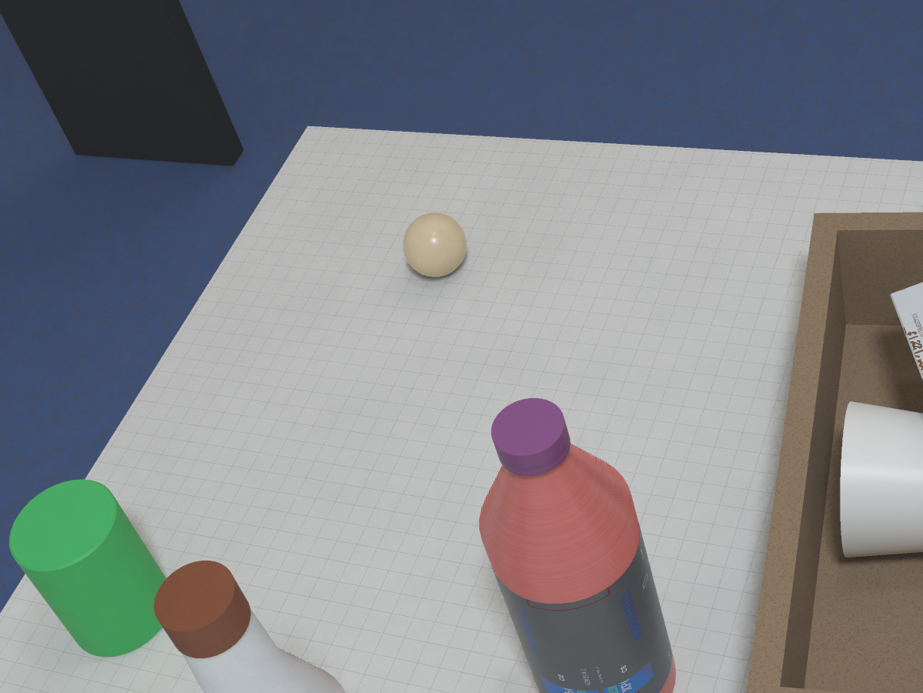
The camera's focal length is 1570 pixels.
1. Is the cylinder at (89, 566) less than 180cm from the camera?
Yes
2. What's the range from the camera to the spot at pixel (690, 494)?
81.9cm
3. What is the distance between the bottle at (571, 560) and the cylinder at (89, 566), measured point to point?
27.5cm
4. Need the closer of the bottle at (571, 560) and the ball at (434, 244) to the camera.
The bottle
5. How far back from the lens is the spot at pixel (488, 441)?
87.8cm
